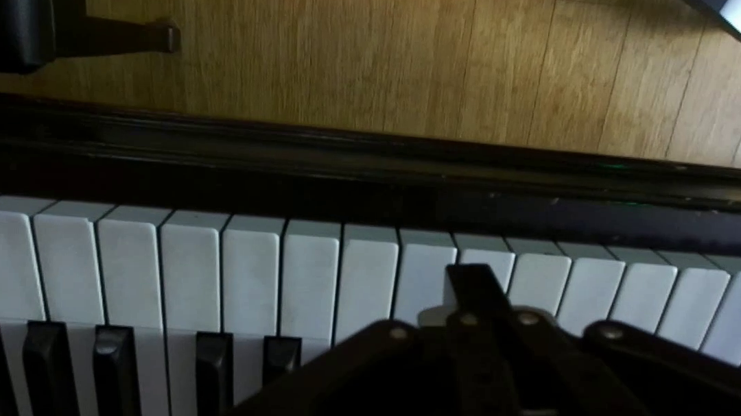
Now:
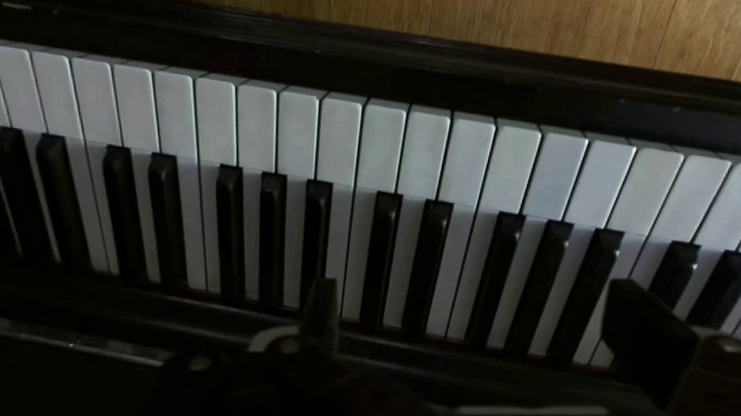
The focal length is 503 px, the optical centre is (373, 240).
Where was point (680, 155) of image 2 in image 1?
[567, 259]
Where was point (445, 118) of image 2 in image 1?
[273, 235]
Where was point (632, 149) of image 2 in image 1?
[510, 255]
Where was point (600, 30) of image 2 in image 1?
[478, 89]
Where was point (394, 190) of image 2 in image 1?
[220, 328]
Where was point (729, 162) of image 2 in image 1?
[623, 263]
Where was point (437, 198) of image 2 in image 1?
[279, 333]
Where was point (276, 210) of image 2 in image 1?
[54, 373]
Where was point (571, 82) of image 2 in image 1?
[431, 175]
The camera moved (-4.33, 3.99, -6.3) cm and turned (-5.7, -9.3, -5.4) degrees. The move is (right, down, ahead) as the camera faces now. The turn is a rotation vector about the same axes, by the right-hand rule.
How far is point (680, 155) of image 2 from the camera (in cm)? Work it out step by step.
Same point in image 1: (567, 259)
Lens distortion: small
Corrected for the turn = (567, 259) rotated by (5.7, 9.3, 5.4) degrees = (667, 232)
Parallax in y = 232 - 155 = 77 px
Pixels from centre = 232 - 240 = -8 px
Depth = (focal length · move down - pixels from centre · move ahead) / parallax = (503 · 3.99 - (-8) · (-6.3)) / 77 = (2006.97 - 50.4) / 77 = 1956.57 / 77 = 25.4 cm
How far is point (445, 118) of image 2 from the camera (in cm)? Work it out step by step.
Same point in image 1: (273, 235)
Lens distortion: small
Corrected for the turn = (273, 235) rotated by (5.7, 9.3, 5.4) degrees = (359, 180)
Parallax in x = 359 - 445 = -86 px
Pixels from centre = 359 - 373 = -14 px
Depth = (focal length · move right - pixels from centre · move ahead) / parallax = (503 · (-4.33) - (-14) · (-6.3)) / (-86) = (-2177.99 - 88.2) / (-86) = -2266.19 / (-86) = 26.4 cm
